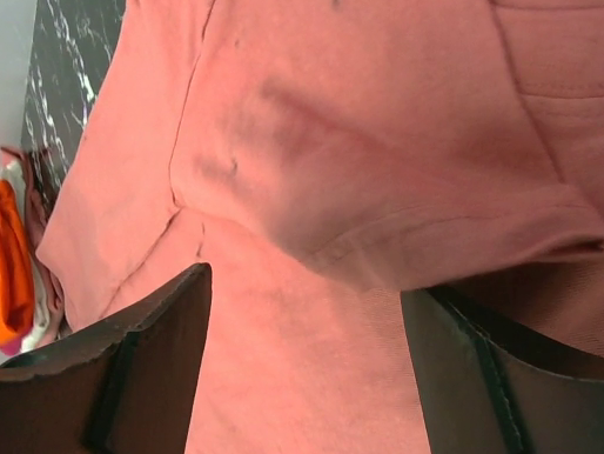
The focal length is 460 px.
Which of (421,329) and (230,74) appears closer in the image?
(421,329)

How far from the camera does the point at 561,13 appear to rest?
10.4 cm

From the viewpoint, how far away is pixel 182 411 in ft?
0.392

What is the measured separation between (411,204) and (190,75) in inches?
6.52

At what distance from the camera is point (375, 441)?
17.8cm

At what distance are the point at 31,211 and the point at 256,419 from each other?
51.3 centimetres

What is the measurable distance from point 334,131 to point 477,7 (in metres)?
0.059

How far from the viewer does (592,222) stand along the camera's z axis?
0.100 m

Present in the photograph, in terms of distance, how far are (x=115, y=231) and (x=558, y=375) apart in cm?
37.0

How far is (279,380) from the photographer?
0.224m

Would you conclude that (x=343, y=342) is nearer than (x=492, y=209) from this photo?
No

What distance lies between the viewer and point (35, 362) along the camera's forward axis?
2.98 inches

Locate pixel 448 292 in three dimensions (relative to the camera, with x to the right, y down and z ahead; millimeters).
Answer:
(38, 17, 118)

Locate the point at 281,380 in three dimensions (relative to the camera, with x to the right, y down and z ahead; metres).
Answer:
(-0.010, 0.074, 0.223)

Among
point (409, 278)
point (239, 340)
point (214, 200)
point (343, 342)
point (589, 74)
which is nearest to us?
point (589, 74)

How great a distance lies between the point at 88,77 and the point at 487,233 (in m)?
0.396

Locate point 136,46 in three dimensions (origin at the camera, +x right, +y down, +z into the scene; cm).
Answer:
(-10.5, -11.5, 29.2)

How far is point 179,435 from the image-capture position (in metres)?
0.116

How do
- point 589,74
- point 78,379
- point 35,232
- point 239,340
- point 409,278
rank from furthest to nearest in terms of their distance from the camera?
point 35,232 > point 239,340 > point 409,278 > point 589,74 > point 78,379

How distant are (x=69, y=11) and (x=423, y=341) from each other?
44.5cm

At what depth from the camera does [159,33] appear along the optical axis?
256 millimetres

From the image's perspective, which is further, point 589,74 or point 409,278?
point 409,278

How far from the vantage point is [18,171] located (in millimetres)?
630
